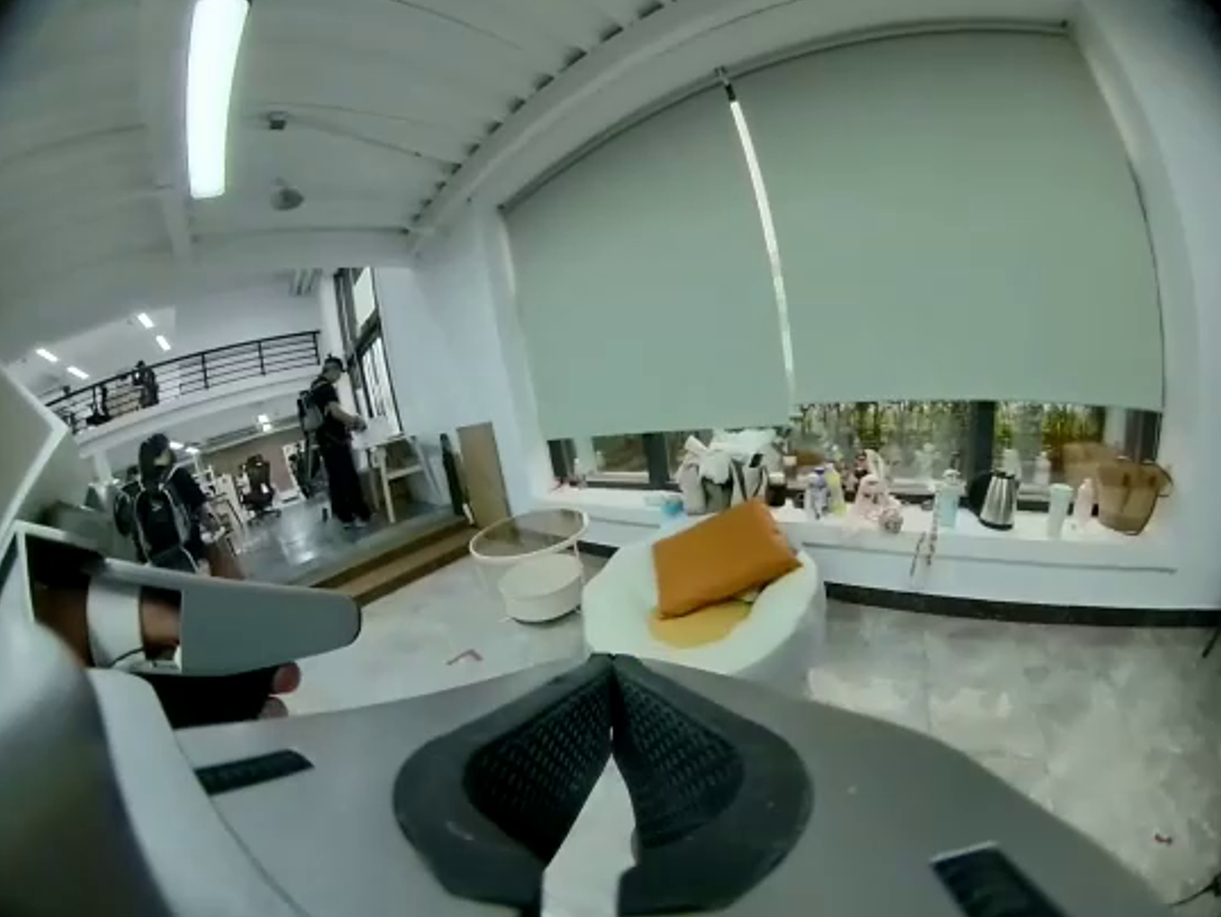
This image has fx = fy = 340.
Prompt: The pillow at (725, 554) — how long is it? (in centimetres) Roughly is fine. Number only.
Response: 52

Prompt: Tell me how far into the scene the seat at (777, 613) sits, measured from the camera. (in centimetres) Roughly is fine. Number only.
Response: 97

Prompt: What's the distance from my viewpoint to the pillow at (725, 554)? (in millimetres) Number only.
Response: 1228

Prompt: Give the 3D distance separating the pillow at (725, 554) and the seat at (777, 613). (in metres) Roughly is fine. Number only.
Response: 0.31

